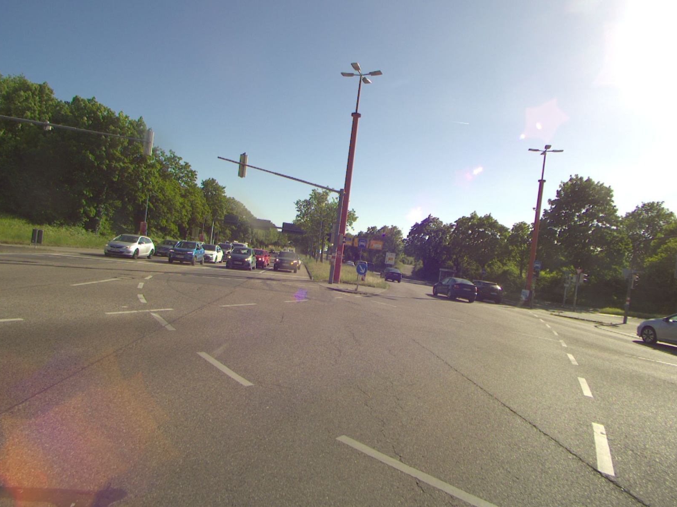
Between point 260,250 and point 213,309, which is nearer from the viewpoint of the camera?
point 213,309

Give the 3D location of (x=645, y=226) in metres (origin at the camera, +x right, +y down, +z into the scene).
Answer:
(45.84, -3.84, 61.99)

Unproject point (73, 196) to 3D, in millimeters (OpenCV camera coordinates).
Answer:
(-23716, -4887, 37834)

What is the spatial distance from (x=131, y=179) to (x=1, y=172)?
409 inches

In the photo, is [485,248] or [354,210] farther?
[485,248]

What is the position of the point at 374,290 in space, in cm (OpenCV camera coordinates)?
(211, 213, 2447)

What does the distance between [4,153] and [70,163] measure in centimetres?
512

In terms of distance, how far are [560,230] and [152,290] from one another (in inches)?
1981

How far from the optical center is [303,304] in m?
12.9

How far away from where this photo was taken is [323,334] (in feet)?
27.1

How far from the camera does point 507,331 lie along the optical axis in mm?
12931

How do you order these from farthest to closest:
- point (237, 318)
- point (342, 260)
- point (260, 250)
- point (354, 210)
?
point (354, 210)
point (260, 250)
point (342, 260)
point (237, 318)

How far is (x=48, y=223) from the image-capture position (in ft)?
121

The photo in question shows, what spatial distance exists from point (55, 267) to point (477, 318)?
16.1 meters

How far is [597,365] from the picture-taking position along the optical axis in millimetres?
9093

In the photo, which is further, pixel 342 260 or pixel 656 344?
pixel 342 260

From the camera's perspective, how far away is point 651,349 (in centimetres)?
1432

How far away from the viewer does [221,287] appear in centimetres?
1548

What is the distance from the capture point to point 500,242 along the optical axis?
183 feet

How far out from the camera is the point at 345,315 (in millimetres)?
11542

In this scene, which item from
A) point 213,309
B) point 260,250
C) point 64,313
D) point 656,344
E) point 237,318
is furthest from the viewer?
point 260,250

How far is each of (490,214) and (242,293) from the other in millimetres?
57441

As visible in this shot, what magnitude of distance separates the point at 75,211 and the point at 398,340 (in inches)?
1527
